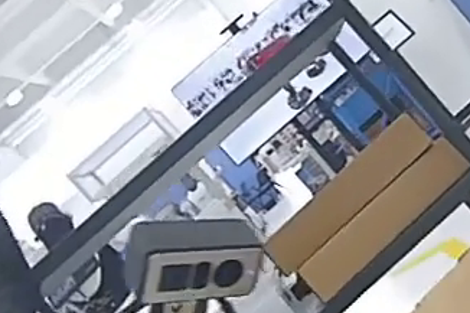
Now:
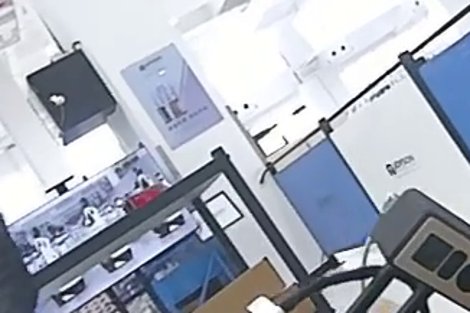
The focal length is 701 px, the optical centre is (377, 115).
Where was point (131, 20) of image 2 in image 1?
out of view
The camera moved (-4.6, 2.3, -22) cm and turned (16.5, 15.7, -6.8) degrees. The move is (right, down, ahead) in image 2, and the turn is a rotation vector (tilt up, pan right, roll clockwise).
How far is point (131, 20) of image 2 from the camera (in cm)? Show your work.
Same point in image 1: out of view, so can't triangulate
Estimated depth ~ 386.9 cm
